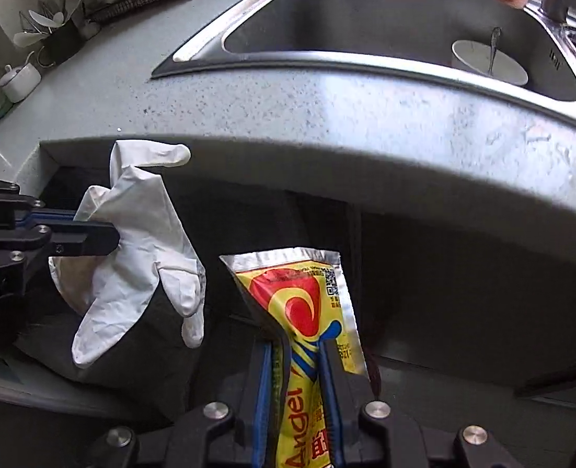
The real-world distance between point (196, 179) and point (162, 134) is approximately five centimetres.
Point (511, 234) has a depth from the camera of sixteen centimetres.
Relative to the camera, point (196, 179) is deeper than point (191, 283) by eight centimetres.
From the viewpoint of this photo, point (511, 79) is thirty-four centimetres away.
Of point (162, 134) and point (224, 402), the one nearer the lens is point (224, 402).
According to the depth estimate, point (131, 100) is twenty-eight centimetres from the camera.
